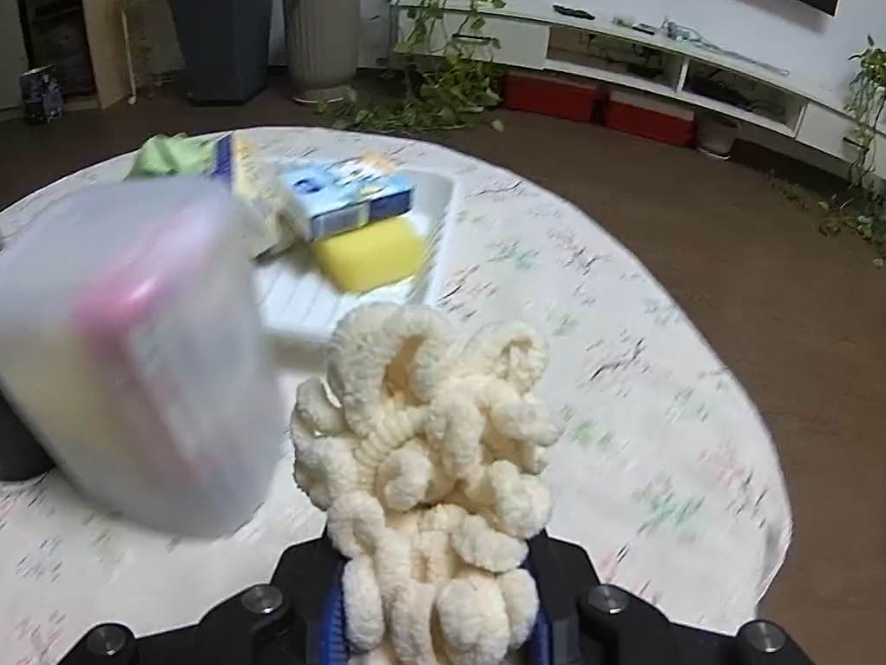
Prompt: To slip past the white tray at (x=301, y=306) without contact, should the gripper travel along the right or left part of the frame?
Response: right

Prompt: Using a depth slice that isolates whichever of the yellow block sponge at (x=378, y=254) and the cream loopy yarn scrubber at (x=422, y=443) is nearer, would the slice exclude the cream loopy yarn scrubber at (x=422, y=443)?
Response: no

